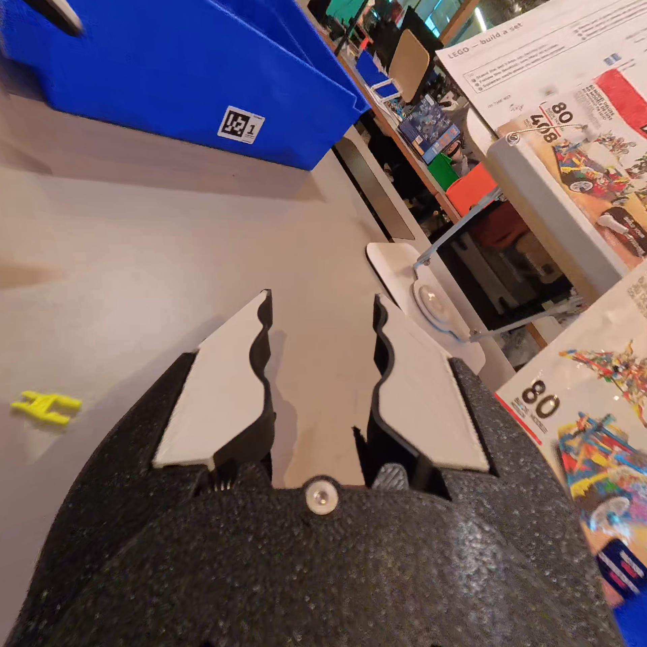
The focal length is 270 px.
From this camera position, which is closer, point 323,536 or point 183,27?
point 323,536

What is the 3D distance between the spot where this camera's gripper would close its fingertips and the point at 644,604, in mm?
392

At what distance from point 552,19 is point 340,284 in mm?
390

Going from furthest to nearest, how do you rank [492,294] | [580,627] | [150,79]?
[492,294]
[150,79]
[580,627]

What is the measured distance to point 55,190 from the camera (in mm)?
159

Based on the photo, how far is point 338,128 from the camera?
32.3 cm

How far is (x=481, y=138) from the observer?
0.29 metres

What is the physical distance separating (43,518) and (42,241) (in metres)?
0.13

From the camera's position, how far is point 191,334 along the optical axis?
16.8cm

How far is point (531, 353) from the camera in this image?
353.4cm

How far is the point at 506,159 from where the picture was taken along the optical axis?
0.27m

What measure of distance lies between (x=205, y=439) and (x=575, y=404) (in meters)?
0.27

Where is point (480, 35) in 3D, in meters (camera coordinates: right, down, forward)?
(0.179, -0.329, 0.310)

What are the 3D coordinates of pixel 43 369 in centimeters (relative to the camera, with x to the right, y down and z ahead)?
(-12.3, 2.0, 12.0)

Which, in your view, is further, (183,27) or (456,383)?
(183,27)

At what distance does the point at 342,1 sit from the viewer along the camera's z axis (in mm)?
1828

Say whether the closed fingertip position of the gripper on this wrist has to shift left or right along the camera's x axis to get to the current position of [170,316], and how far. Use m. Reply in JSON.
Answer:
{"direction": "left", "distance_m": 0.093}

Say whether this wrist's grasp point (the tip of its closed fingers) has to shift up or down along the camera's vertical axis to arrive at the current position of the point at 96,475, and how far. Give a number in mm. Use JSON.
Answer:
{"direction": "down", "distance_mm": 47}

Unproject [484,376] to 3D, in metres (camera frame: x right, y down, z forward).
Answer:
(0.237, 0.078, 0.401)

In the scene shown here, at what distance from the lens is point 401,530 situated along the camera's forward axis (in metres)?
0.05

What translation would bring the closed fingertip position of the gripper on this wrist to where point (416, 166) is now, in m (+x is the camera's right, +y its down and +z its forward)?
(0.537, -0.892, 1.413)

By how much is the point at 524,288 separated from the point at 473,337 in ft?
3.27

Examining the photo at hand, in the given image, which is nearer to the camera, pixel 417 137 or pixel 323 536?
pixel 323 536

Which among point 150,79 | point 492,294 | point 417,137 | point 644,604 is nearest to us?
point 150,79

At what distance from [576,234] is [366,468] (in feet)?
0.89

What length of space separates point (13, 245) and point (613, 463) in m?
0.42

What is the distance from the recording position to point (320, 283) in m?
0.27
